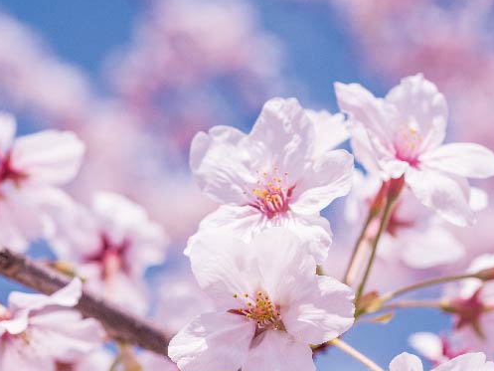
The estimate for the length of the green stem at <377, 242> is 0.9 inches.
